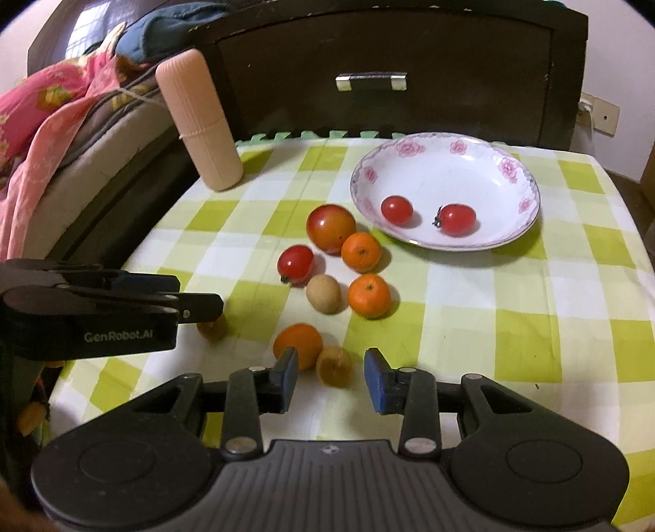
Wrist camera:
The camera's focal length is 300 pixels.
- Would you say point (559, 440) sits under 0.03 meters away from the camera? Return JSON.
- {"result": false}
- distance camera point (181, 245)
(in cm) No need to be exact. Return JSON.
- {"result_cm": 32}
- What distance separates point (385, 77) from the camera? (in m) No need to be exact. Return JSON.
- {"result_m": 0.31}
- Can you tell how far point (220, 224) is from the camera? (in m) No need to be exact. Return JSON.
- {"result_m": 0.33}
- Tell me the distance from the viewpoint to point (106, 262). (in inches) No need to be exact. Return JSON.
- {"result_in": 12}
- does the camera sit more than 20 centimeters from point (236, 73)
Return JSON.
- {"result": true}
